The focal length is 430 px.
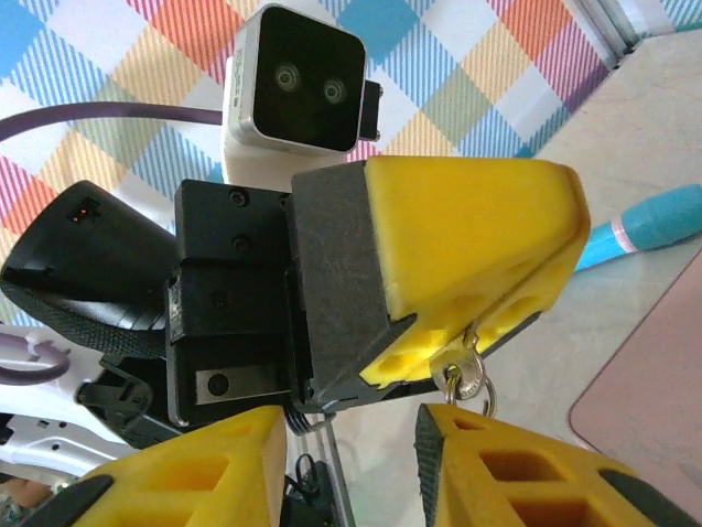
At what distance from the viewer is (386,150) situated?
67.5cm

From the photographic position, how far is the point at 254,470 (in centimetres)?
6.5

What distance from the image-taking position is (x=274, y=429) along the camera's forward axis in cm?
8.1

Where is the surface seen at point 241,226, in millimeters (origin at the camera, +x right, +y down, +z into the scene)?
(-32, -11, 125)

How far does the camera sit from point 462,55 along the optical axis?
25.69 inches

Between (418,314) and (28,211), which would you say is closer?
(418,314)

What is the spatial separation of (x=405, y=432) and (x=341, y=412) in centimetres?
14.6

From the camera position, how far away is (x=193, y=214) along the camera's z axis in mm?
118

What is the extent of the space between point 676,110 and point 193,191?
0.57 m

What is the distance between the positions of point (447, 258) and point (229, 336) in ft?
0.23

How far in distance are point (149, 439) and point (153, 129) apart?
0.49m

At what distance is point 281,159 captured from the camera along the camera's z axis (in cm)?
15.7

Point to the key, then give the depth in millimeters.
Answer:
[464,376], 107 millimeters

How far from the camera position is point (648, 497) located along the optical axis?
5.7 cm

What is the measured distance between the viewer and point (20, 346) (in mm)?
282

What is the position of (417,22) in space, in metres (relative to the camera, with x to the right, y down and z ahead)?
(0.095, -0.348, 0.624)

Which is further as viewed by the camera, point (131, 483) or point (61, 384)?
point (61, 384)
